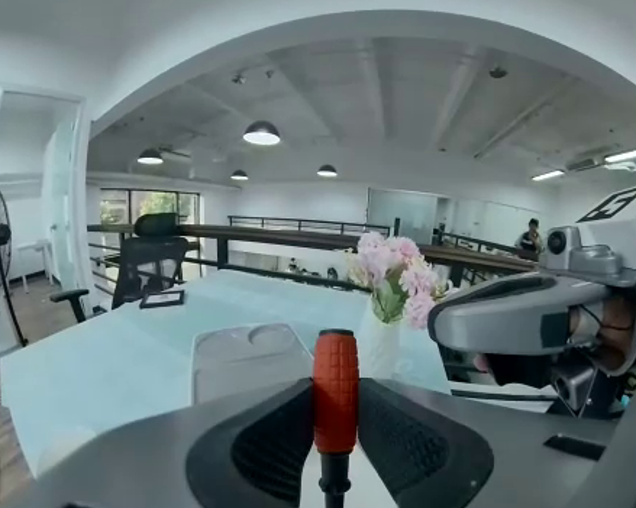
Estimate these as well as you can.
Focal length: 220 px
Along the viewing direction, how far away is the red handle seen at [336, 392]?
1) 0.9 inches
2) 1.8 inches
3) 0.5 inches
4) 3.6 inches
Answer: 4
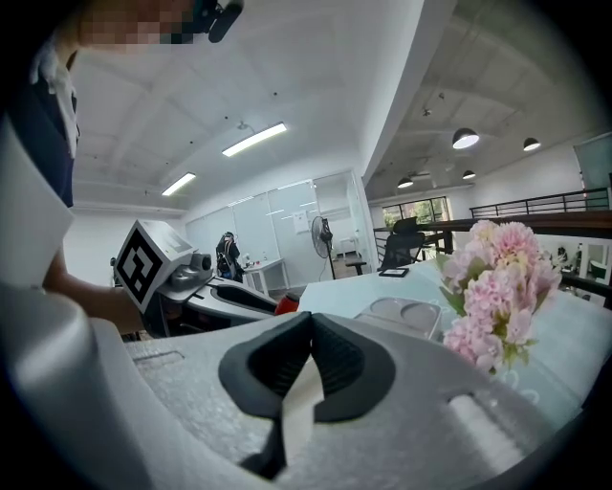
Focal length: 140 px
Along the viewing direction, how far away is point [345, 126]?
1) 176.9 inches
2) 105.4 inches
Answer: 2
